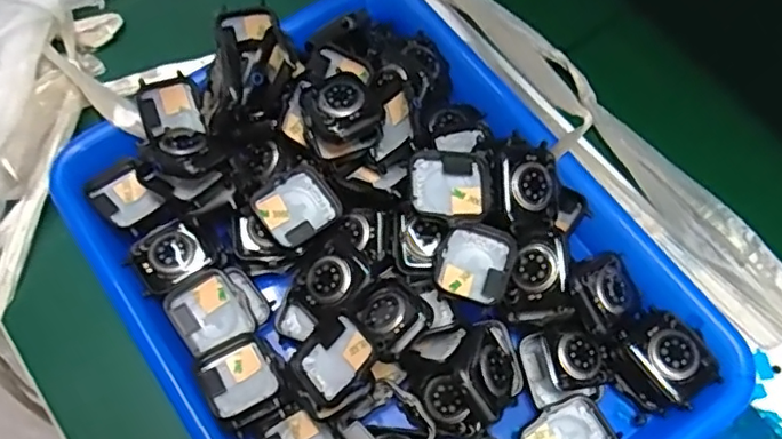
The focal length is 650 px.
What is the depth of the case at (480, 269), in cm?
33.5
